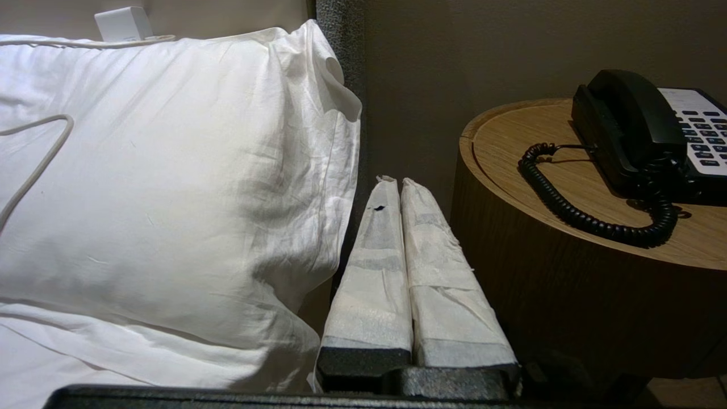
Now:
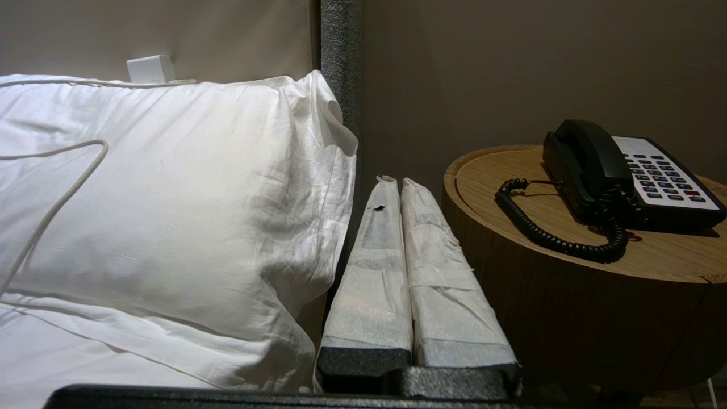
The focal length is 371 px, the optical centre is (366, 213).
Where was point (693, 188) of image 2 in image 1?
out of view
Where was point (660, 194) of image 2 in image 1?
[716, 161]
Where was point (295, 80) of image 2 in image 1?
[288, 33]
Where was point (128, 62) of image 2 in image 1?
[96, 16]
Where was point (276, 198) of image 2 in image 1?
[269, 179]
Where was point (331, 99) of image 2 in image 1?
[330, 55]
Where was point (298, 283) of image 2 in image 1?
[298, 275]
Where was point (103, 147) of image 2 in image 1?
[67, 124]
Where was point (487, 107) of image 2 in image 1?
[508, 54]
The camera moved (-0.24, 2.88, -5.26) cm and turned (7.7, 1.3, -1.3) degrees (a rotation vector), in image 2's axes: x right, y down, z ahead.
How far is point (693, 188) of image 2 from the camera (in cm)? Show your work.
In image 1: out of view, so can't triangulate
Estimated depth ≈ 45.8 cm
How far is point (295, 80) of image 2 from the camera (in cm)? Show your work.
In image 1: (288, 33)
Lens distortion: small
Corrected for the turn = (288, 33) rotated by (-7.7, -1.3, 1.3) degrees = (287, 89)
Parallax in y = 89 - 80 = 9 px, too small to triangulate
Estimated depth ≈ 60.0 cm
